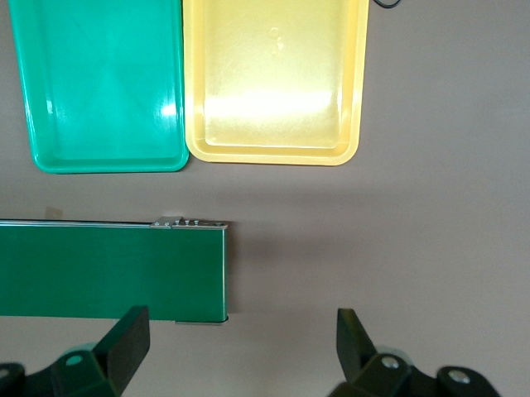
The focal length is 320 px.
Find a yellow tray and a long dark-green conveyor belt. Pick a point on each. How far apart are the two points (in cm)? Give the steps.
Yellow tray: at (273, 75), depth ≈ 49.8 cm
Long dark-green conveyor belt: at (108, 270), depth ≈ 48.6 cm
Offset in the image plane ≈ 39.2 cm
Depth offset = 49.8 - 48.6 = 1.2 cm
Distance = √(offset in the image plane² + depth offset²) = √(39.2² + 1.2²) = 39.2 cm
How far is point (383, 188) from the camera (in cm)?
52.6
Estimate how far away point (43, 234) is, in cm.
47.8
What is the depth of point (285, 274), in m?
0.557
